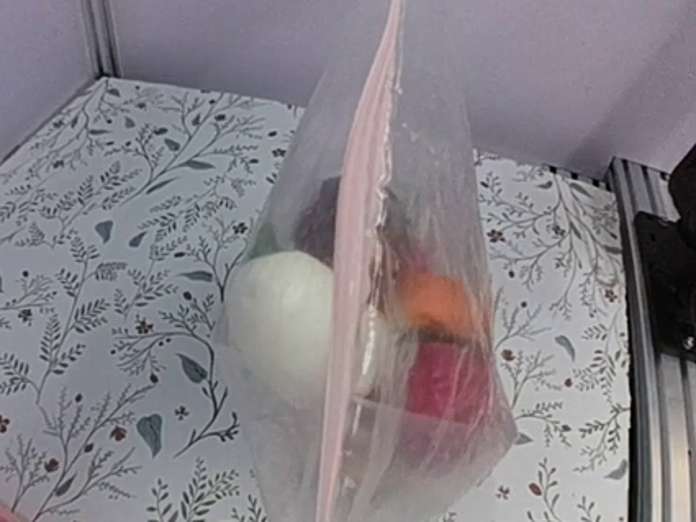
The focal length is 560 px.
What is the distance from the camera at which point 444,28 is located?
0.625m

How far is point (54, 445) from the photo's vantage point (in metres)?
0.351

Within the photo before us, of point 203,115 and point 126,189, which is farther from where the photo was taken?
point 203,115

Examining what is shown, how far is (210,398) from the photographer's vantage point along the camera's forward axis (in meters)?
0.395

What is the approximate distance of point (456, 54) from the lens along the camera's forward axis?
0.646m

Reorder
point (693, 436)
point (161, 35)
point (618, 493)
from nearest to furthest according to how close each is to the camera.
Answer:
point (618, 493), point (693, 436), point (161, 35)

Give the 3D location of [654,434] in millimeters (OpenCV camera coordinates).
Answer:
(257, 138, 402)

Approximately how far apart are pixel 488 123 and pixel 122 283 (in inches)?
19.25

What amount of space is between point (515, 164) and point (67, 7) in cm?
61.8

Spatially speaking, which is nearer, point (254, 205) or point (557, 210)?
point (254, 205)

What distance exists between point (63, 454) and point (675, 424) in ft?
1.613

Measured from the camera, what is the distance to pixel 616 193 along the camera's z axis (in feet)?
2.097

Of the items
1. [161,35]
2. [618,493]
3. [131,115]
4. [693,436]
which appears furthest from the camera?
[161,35]

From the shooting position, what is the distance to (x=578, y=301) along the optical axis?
49.5 centimetres

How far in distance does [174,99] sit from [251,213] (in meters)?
0.254

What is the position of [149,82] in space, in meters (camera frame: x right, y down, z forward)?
(-0.293, -0.272, 0.775)

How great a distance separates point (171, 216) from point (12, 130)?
11.34 inches

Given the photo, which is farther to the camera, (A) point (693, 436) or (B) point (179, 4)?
(B) point (179, 4)

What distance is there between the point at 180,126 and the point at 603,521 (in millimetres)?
594

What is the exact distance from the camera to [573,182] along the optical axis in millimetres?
627

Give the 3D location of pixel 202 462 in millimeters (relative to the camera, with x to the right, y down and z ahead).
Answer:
(-100, 139, 359)

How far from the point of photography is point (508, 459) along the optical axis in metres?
0.381

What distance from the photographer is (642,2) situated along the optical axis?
53.3 cm
